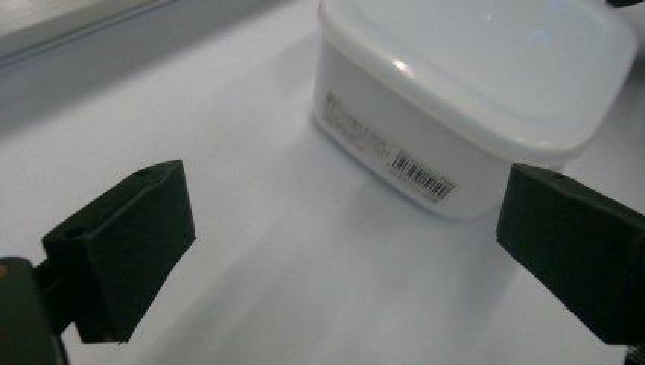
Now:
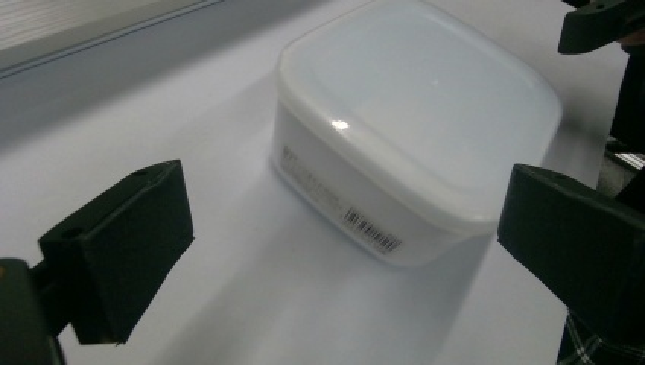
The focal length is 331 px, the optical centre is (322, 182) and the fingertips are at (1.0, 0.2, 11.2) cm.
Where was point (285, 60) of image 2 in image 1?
[329, 1]
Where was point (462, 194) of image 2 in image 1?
[529, 121]
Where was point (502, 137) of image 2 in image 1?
[570, 70]
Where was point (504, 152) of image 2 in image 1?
[573, 84]
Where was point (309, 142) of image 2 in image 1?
[358, 83]
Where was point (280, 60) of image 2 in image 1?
[323, 1]
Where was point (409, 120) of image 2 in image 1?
[469, 56]
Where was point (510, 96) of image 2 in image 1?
[575, 31]
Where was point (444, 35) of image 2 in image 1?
out of view
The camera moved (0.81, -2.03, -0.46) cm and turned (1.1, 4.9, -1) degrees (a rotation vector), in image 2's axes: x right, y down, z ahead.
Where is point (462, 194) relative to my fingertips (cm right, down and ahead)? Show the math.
Same point in image 1: (529, 121)
Lens distortion: small
With the camera's turn undone = (529, 121) rotated by (-1.1, -4.9, 1) degrees = (492, 133)
Shift in y = 133 - 194 = -61 px
Pixels from centre = 133 - 182 = -49 px
Depth = (focal length · move down - pixels from centre · move ahead) / shift = (331 · (-2.03) - (-49) · (-0.46)) / (-61) = (-671.93 - 22.54) / (-61) = -694.47 / (-61) = 11.4 cm
Right of the camera = (x - centre x) · depth / focal length = (462 - 322) · 11.4 / 331 = 4.8 cm
Down from the camera = (y - centre y) · depth / focal length = (194 - 182) · 11.4 / 331 = 0.4 cm
From the fingertips = (right, down, depth) - fingertips = (4.8, 0.4, 11.4) - (1.0, 0.2, 11.2) = (3.8, 0.2, 0.2) cm
Between the fingers? maybe
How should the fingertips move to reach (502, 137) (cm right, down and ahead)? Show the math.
Same point in image 1: (570, 70)
Lens distortion: small
With the camera's turn undone = (570, 70) rotated by (-1.1, -4.9, 1) degrees = (529, 87)
Shift in y = 87 - 137 = -50 px
Pixels from centre = 87 - 182 = -95 px
Depth = (focal length · move down - pixels from centre · move ahead) / shift = (331 · (-2.03) - (-95) · (-0.46)) / (-50) = (-671.93 - 43.7) / (-50) = -715.63 / (-50) = 14.3 cm
Right of the camera = (x - centre x) · depth / focal length = (502 - 322) · 14.3 / 331 = 7.8 cm
Down from the camera = (y - centre y) · depth / focal length = (137 - 182) · 14.3 / 331 = -1.9 cm
From the fingertips = (right, down, depth) - fingertips = (7.8, -1.9, 14.3) - (1.0, 0.2, 11.2) = (6.8, -2.1, 3.1) cm
Between the fingers? no
